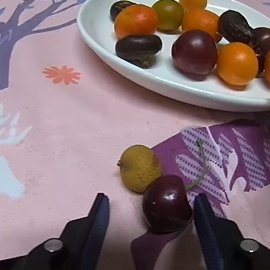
Question: Camera-to-point 89,83 range (mm)?
Answer: 193 millimeters

Question: Which sits further from the lens, point 163,163 or the yellow longan at pixel 140,168?
Answer: point 163,163

Question: Tell me the distance between the dark cherry at pixel 167,203 and the plate at pixel 95,19. I need it in mm.
Answer: 202 millimeters

Question: Tell me how far into the scene the dark cherry at pixel 167,203 sits, measured from the camera. I need it in mm.
Answer: 111 millimeters

Question: the depth at the plate at pixel 95,19 (mm)?
Answer: 230 millimeters

Question: Checking: how far is point 229,20 from my camera right now (mm)?
Answer: 192 millimeters

